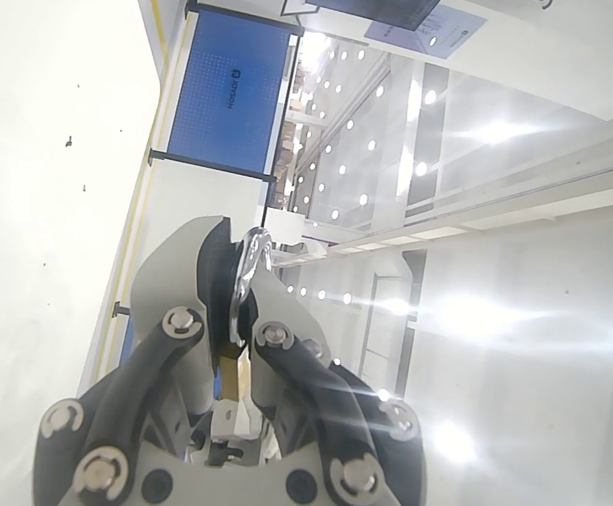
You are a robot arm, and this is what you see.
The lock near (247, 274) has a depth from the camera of 0.1 m.
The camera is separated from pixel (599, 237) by 3.7 m.
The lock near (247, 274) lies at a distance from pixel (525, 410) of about 4.6 m.
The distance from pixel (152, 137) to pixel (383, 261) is 3.9 m.
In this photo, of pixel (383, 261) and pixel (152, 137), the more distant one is pixel (383, 261).
